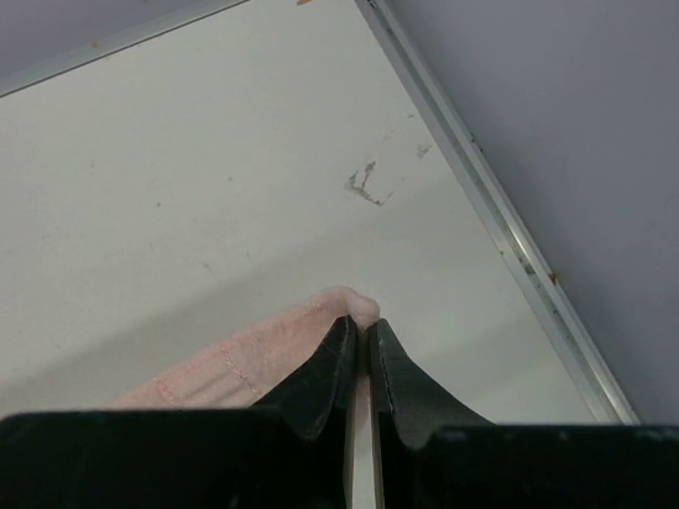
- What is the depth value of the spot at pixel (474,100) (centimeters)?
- 51.0 cm
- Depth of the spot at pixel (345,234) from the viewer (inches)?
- 19.0 in
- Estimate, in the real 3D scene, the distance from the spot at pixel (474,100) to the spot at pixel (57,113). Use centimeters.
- 43.7 cm
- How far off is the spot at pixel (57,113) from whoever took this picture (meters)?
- 0.525 m
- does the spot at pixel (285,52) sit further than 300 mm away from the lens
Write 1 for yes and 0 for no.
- 1
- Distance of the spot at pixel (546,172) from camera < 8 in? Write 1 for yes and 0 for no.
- 0
